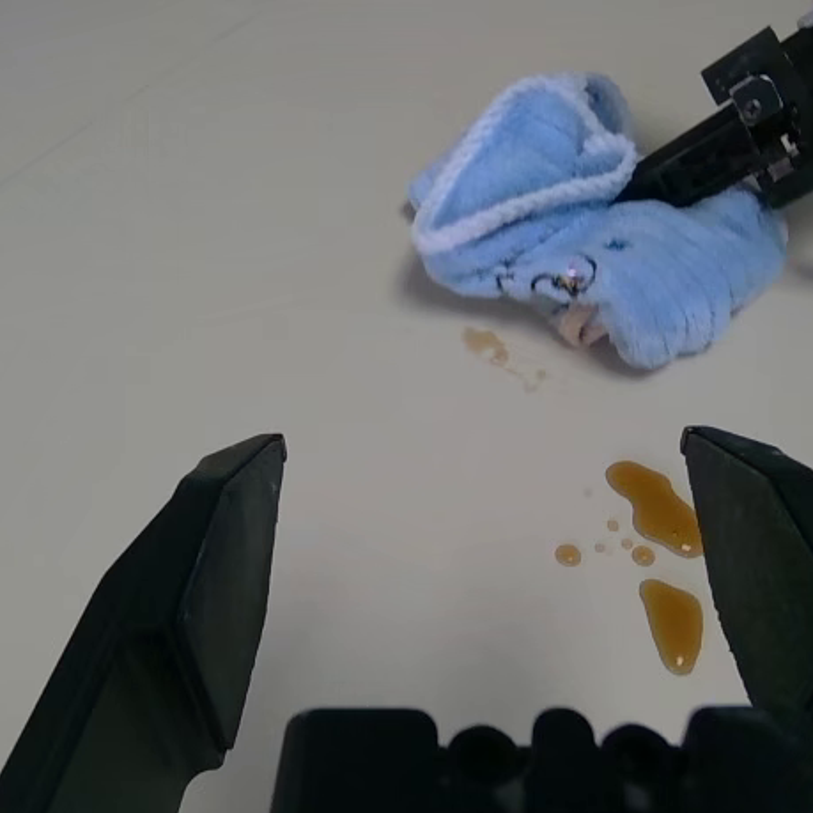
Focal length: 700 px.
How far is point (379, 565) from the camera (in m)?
0.258
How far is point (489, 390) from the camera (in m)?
0.308
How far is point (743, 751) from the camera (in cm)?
6.0
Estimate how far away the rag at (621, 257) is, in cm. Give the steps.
Actual span ≈ 14.8 cm
Endpoints: (465, 135), (719, 335)
Apparent span = sqrt((719 - 465)^2 + (335 - 135)^2) = 323 px
Distance = focal length * actual span / apparent span = 700 * 14.8 / 323 = 32.1 cm
